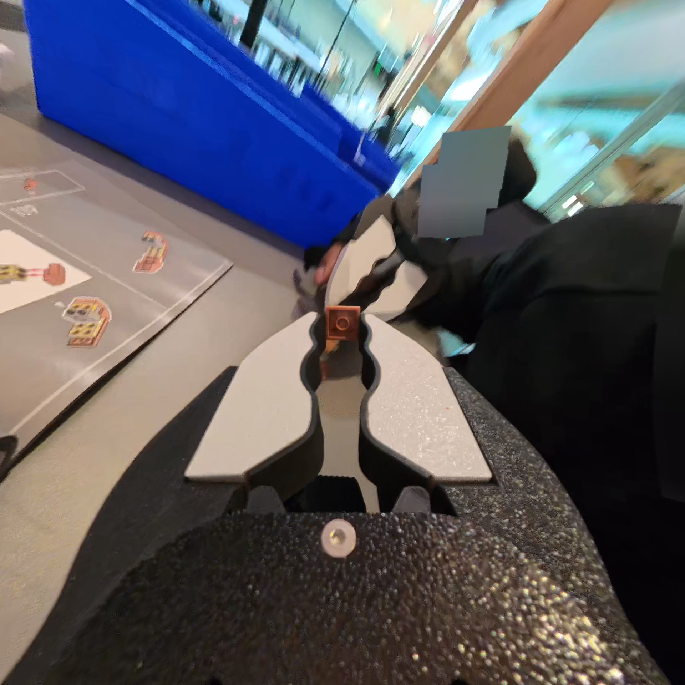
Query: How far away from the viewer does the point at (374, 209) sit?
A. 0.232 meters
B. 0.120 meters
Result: A
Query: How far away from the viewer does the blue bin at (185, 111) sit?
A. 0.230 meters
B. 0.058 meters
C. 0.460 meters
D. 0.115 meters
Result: A
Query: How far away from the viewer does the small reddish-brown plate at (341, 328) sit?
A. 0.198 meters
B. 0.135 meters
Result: B
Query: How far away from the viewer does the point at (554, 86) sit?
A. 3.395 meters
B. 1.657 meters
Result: A
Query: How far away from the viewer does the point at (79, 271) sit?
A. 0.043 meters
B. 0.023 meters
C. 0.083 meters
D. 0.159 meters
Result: D
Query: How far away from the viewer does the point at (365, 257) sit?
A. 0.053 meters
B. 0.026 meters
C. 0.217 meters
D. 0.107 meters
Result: C
